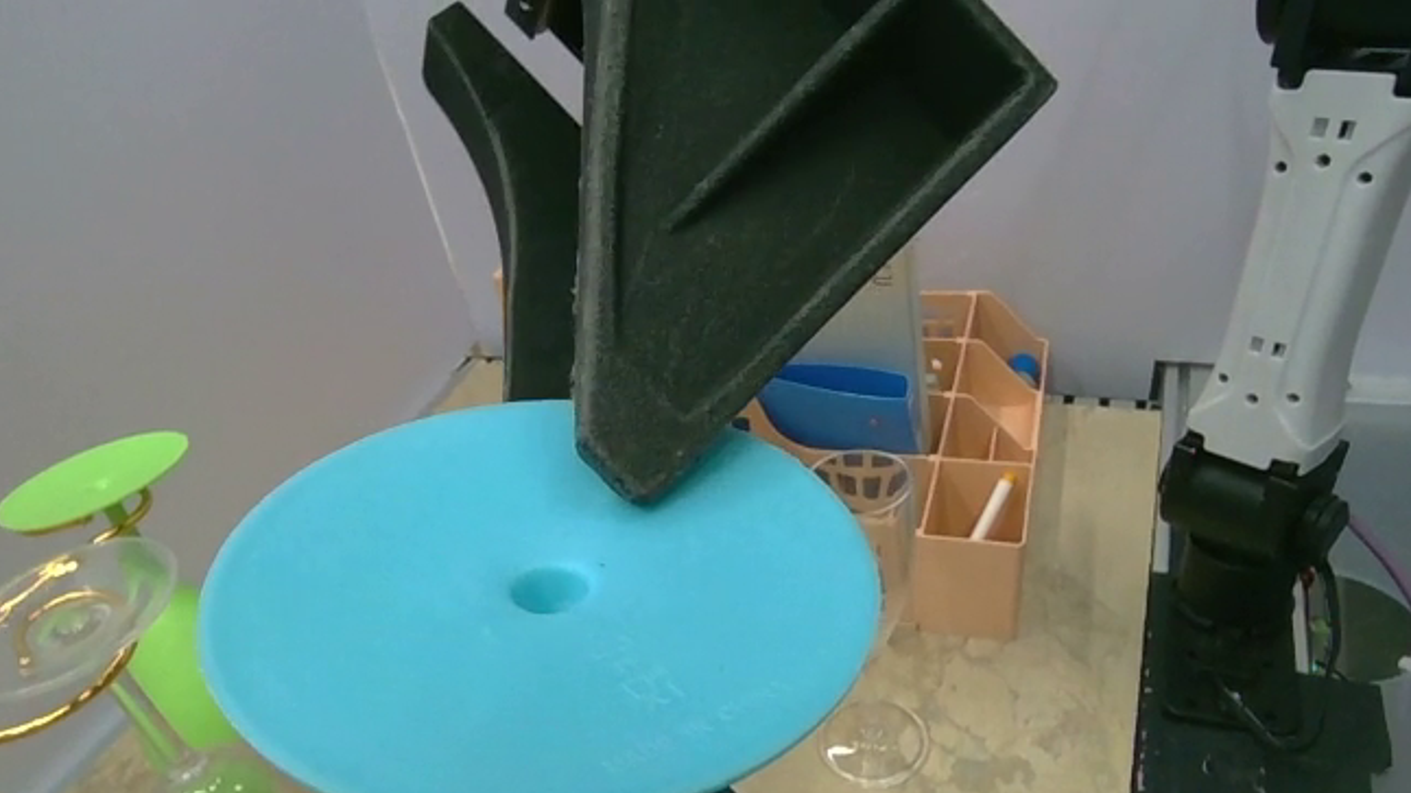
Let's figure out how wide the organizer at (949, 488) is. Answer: 82 mm
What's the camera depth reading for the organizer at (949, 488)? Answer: 656 mm
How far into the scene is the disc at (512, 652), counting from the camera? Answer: 92 mm
